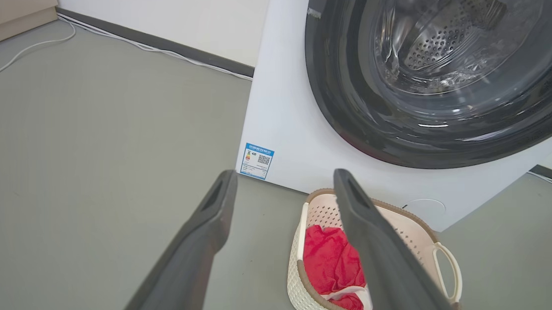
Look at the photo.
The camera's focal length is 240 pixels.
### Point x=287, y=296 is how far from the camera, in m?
0.512 m.

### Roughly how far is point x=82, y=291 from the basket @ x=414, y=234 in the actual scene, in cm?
68.1 cm.

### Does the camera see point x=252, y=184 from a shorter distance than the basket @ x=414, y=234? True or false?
False.

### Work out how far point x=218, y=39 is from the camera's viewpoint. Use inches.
45.6 in.

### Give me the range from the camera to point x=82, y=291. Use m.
0.439 m.

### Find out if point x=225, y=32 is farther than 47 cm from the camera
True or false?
True.

